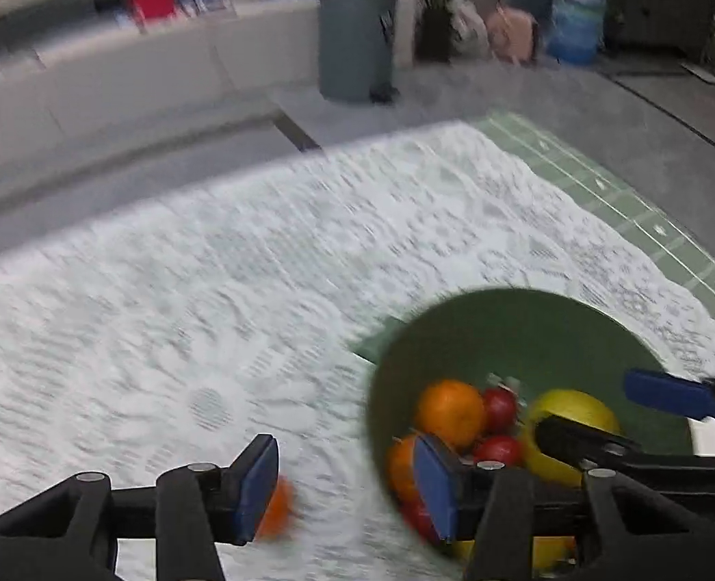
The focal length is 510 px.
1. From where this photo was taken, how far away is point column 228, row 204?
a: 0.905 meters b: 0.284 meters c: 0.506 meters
c
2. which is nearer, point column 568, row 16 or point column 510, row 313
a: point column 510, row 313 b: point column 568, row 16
a
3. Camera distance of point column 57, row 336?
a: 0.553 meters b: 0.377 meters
b
